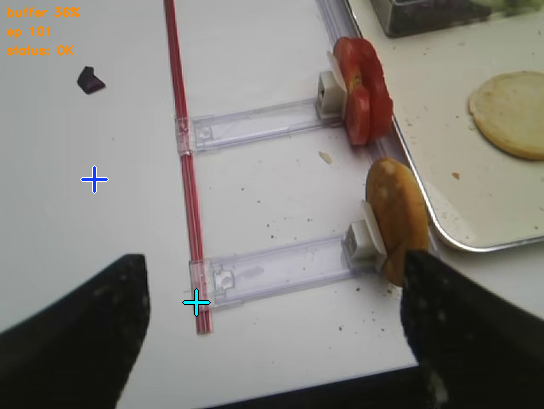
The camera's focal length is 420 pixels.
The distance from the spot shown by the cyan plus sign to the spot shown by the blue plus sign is 14.8 centimeters.
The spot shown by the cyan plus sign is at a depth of 31.6 centimeters.
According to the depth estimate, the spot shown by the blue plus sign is 37.1 centimeters from the camera.
